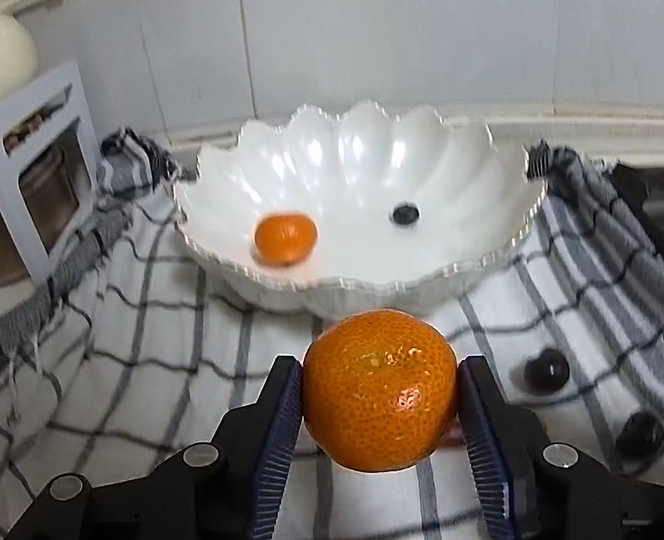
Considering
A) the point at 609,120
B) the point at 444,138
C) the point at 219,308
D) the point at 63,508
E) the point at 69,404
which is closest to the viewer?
the point at 63,508

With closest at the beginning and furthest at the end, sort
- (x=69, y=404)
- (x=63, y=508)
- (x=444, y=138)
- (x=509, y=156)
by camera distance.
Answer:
(x=63, y=508) < (x=69, y=404) < (x=509, y=156) < (x=444, y=138)

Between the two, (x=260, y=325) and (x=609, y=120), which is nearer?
(x=260, y=325)

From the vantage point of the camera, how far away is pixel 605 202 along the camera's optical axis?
0.33 metres

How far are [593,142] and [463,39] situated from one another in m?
0.21

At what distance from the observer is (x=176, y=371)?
0.29 meters

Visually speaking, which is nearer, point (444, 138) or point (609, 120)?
point (444, 138)

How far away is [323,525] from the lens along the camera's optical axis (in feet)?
0.68

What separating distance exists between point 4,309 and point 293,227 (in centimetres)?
29.0

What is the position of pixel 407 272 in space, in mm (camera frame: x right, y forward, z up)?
(55, 339, -2)

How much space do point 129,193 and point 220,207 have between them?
13.4 centimetres

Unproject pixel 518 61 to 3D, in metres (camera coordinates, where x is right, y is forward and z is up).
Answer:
(0.198, 0.440, 0.225)

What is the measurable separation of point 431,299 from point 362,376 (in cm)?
17.4

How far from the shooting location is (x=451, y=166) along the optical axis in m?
0.42

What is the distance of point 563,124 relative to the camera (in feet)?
1.54

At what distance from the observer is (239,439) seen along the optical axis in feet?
0.27

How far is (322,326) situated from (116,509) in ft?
0.81

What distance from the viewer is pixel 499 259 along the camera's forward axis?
0.886 feet

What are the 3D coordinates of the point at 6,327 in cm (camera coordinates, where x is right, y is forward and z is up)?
(-26.6, 31.2, -4.9)

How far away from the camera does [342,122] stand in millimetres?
455

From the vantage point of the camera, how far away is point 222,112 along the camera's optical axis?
1.556 ft

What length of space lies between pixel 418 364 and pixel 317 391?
0.03 m

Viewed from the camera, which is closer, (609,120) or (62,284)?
(62,284)
